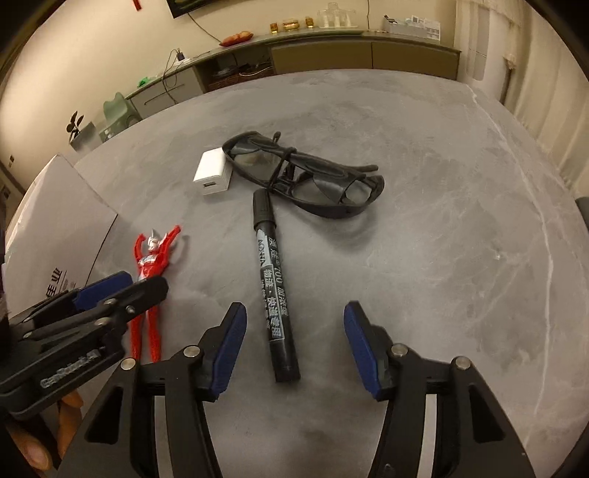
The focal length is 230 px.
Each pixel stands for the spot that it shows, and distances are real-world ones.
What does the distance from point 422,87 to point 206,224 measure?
1.282ft

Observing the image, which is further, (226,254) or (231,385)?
(226,254)

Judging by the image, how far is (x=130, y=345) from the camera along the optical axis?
0.453 ft

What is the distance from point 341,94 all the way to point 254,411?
14.36 inches

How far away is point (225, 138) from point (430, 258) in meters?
0.257

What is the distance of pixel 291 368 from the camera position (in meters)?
0.111

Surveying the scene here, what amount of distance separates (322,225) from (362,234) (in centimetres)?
2.9

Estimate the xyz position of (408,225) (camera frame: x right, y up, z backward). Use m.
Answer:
(0.081, 0.017, -0.147)

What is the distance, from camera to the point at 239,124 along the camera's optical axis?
0.856 ft

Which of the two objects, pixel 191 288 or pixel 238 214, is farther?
pixel 238 214

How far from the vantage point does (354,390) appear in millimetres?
104

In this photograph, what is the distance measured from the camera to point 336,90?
273mm

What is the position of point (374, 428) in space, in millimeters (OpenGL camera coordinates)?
(45, -99, -90)

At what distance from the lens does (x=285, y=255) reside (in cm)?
15.3

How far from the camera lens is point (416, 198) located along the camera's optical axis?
0.157m

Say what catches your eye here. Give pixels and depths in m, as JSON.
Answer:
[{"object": "black marker", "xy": [272, 287], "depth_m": 0.133}, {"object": "white charger cube", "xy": [214, 173], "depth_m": 0.181}]

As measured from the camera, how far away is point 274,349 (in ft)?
0.384

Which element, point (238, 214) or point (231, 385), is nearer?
point (231, 385)
